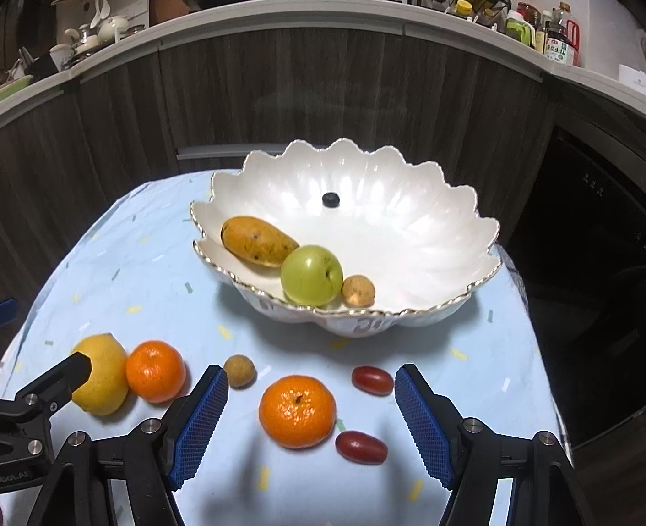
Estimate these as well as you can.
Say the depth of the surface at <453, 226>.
The z-distance from the camera to the surface at <453, 226> is 276 millimeters.
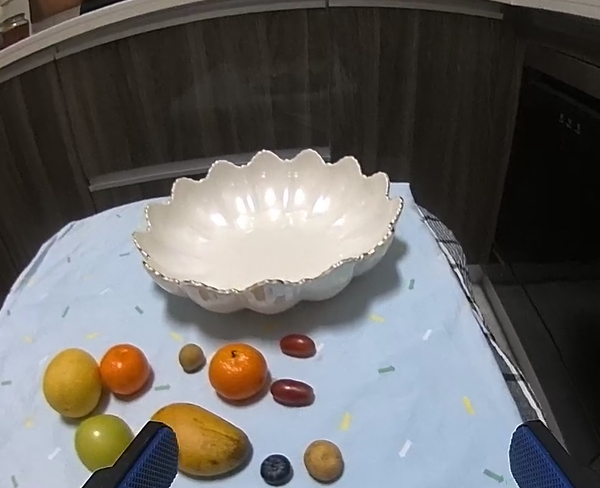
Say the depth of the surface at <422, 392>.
The z-distance from the camera to the surface at <422, 392> is 291 millimeters.
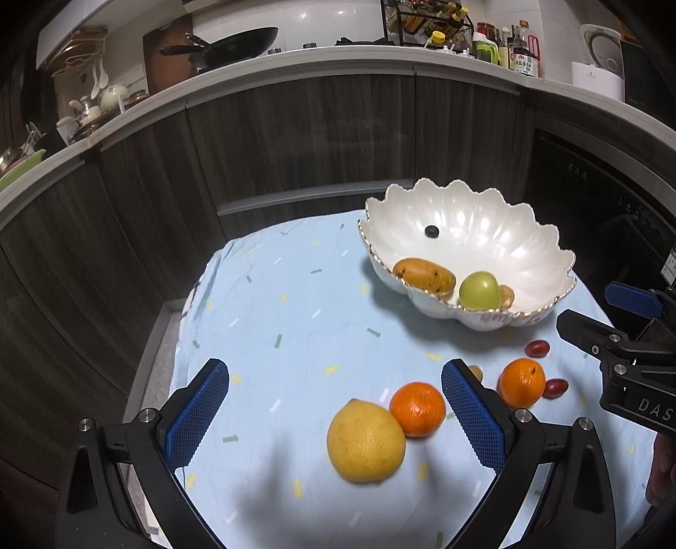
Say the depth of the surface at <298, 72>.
The z-distance from the camera to the surface at <298, 72> is 450 millimeters.
